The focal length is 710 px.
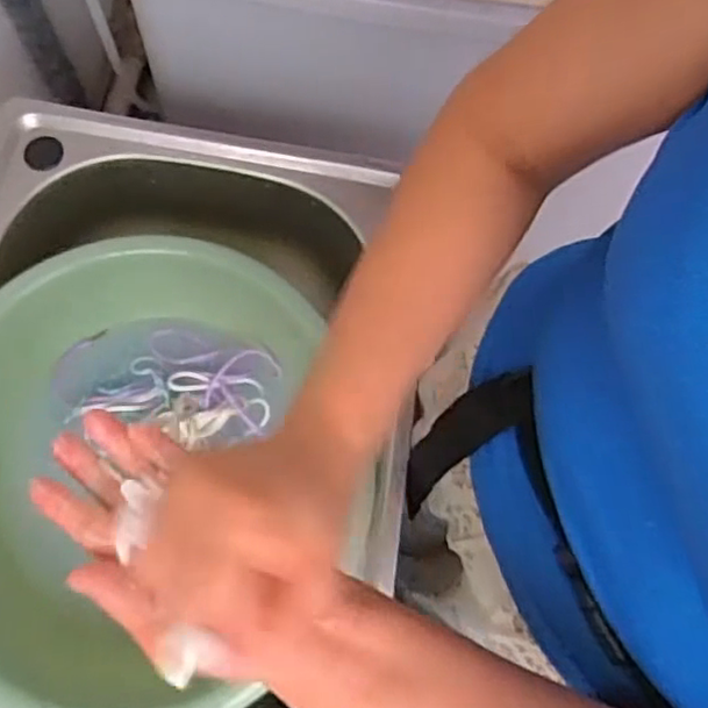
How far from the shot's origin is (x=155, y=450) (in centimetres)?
38.2

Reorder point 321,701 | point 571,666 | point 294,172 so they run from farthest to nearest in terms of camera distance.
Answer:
point 294,172, point 571,666, point 321,701

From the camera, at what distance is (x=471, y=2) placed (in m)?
0.607

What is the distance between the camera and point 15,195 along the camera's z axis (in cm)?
63.9

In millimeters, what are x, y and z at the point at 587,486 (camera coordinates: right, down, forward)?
(113, 60, 386)

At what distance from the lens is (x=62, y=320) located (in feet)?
2.168

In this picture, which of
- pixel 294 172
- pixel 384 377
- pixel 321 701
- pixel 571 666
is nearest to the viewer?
pixel 321 701

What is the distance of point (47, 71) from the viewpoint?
0.997 m

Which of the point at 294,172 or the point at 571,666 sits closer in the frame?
the point at 571,666

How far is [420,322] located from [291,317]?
316 mm

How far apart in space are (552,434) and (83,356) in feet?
1.587

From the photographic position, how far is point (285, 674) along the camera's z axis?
333 millimetres

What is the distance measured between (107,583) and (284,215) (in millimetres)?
452

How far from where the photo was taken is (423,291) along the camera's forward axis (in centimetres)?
37.8

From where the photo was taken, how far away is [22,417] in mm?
647

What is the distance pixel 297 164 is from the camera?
0.676 m

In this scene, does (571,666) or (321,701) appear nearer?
(321,701)

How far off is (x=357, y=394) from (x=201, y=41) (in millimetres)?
511

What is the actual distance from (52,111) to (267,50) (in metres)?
0.230

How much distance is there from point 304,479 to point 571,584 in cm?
15.4

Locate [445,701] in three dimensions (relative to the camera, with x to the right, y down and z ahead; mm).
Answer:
(36, 141, 337)

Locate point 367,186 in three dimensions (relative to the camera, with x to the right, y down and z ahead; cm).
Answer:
(1.3, -16.7, 68.1)
